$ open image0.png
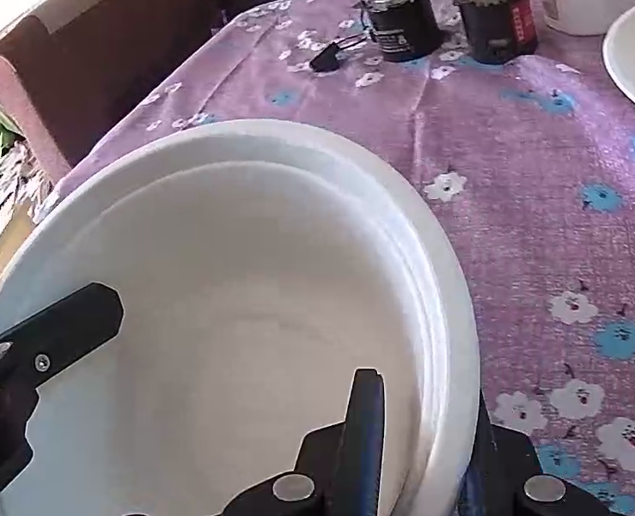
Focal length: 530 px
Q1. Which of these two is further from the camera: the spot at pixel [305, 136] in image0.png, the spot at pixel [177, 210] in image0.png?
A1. spot at pixel [177, 210] in image0.png

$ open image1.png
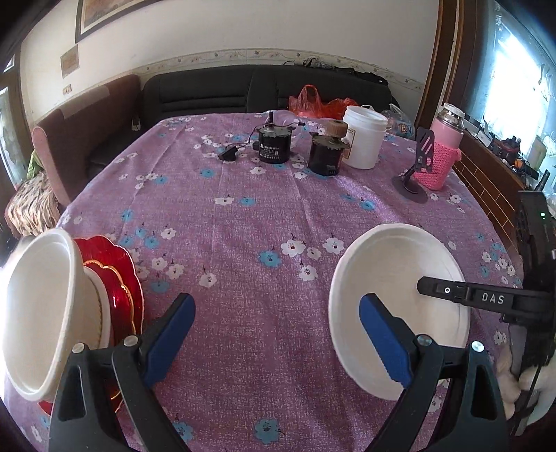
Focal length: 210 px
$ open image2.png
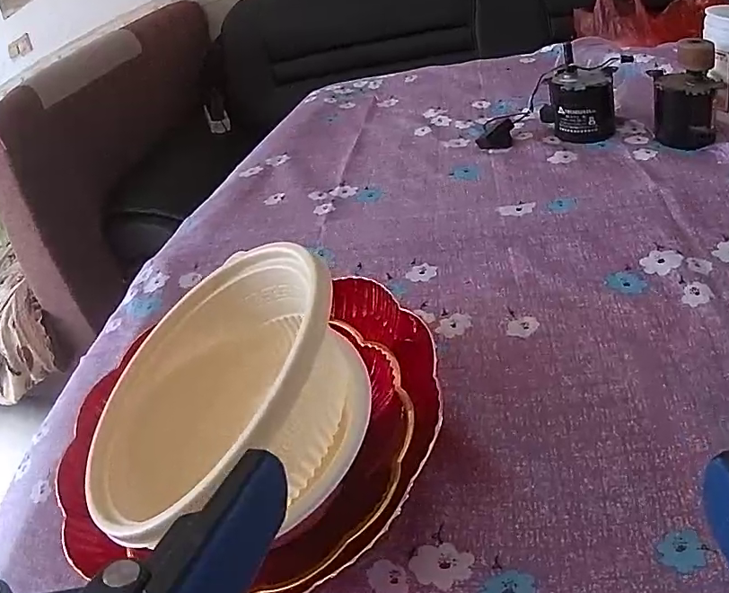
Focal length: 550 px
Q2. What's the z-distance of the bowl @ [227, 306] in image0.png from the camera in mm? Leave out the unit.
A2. 175

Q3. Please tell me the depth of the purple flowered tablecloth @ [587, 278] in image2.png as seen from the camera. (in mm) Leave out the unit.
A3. 318

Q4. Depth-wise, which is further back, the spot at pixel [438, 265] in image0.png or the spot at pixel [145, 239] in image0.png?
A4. spot at pixel [145, 239] in image0.png

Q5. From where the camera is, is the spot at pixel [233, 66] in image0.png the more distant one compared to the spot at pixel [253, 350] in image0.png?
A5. Yep.

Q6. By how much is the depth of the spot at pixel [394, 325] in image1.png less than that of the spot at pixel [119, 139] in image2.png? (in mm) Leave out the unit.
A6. 1355

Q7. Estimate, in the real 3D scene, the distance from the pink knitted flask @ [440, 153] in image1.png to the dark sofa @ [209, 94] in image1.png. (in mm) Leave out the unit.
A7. 1375

